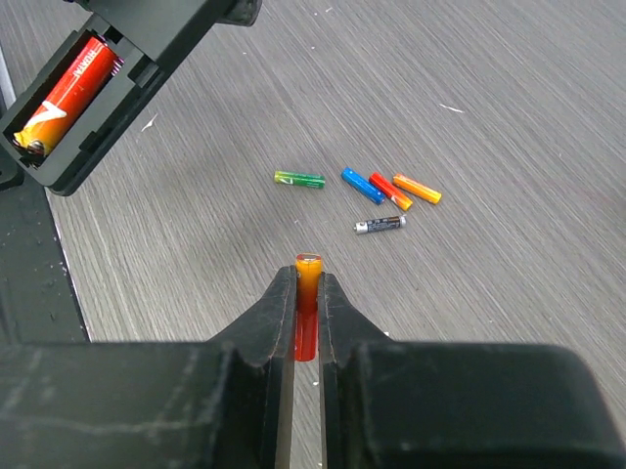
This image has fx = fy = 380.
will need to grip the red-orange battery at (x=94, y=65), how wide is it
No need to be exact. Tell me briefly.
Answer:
It measures about 1 cm.
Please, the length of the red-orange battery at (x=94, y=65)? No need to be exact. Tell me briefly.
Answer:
I'd put the red-orange battery at (x=94, y=65) at 4 cm.
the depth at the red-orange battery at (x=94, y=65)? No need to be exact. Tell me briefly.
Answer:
About 13 cm from the camera.
